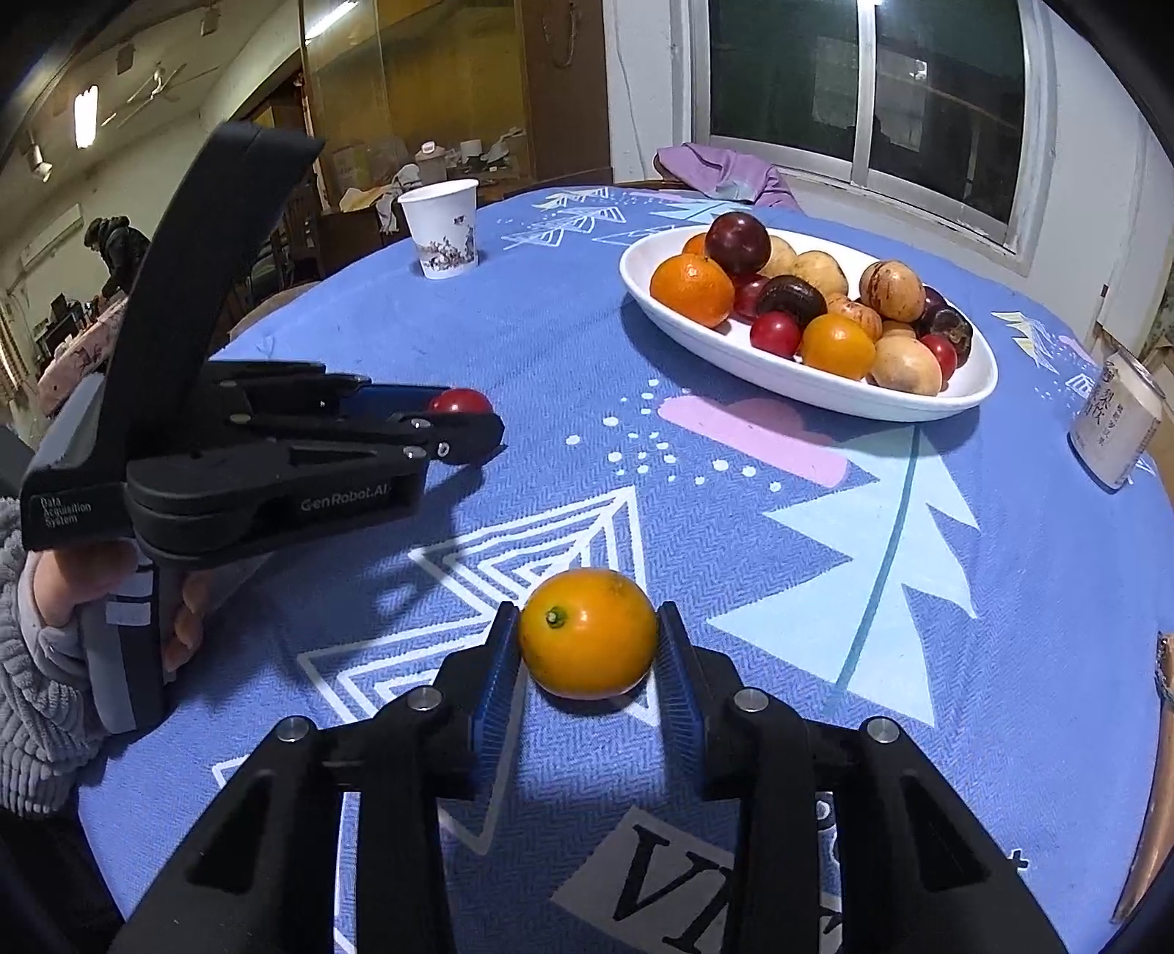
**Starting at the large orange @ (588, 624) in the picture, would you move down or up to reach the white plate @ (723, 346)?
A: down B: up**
B: up

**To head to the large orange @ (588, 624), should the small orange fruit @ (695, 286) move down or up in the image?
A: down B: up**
A: down

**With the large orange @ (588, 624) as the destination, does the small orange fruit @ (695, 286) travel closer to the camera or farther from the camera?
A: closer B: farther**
A: closer

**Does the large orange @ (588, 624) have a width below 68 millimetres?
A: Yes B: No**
A: Yes

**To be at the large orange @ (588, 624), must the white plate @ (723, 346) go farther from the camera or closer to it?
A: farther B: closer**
B: closer

